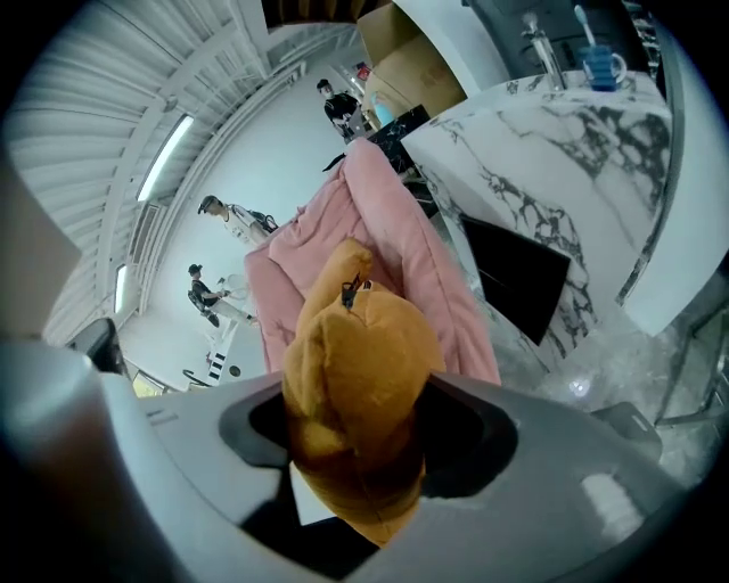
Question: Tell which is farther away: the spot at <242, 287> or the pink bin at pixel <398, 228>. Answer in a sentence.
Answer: Looking at the spot at <242, 287> and the pink bin at pixel <398, 228>, the one further back is the spot at <242, 287>.

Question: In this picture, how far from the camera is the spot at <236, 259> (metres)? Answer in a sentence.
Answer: The spot at <236, 259> is at a depth of 2.862 metres.

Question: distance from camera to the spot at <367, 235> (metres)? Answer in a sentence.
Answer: Along the camera's viewing axis, the spot at <367, 235> is 0.473 metres out.

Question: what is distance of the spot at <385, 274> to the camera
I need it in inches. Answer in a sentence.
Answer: The camera is separated from the spot at <385, 274> by 18.5 inches.

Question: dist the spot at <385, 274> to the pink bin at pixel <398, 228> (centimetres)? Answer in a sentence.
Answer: The vector from the spot at <385, 274> to the pink bin at pixel <398, 228> has a length of 16.7 centimetres.

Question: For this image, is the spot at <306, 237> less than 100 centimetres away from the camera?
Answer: Yes

